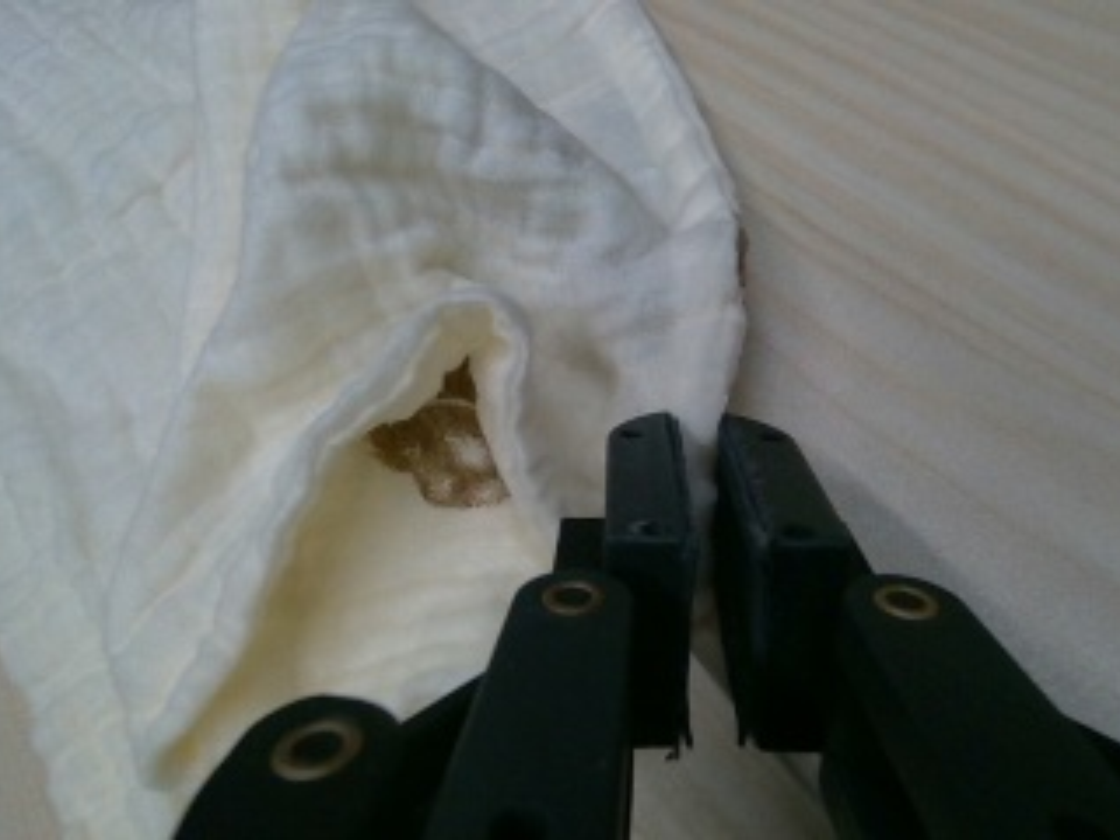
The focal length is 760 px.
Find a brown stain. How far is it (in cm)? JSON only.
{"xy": [442, 442], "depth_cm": 10.9}
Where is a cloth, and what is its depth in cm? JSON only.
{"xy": [141, 264], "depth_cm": 16.2}
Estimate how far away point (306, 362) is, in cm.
11.6
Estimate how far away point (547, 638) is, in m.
0.065
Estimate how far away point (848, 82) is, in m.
0.147
